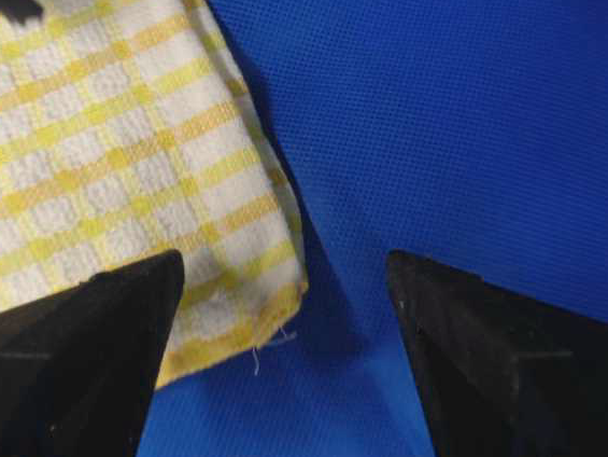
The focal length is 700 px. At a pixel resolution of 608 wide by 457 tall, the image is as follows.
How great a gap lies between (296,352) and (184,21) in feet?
0.31

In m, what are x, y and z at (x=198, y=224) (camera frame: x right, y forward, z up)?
(-0.027, 0.180, 0.001)

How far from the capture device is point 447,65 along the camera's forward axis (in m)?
0.20

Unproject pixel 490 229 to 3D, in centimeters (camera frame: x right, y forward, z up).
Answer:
(5.0, 18.9, 0.0)

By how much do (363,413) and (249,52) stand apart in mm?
103

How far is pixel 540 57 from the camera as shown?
20.0 centimetres

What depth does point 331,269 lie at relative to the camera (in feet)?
0.60

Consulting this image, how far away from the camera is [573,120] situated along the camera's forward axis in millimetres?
196

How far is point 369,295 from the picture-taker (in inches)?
7.21

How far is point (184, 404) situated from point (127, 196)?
5.6 cm

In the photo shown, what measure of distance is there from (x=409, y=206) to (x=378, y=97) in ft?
0.10

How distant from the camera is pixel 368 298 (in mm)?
183

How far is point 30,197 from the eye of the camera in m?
0.18

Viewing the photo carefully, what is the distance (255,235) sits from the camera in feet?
0.59

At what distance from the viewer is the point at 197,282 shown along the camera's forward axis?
0.575ft

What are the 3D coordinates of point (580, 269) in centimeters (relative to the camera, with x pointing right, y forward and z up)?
(7.4, 18.7, -1.1)

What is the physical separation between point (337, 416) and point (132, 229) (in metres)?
0.07

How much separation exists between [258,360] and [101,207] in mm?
57
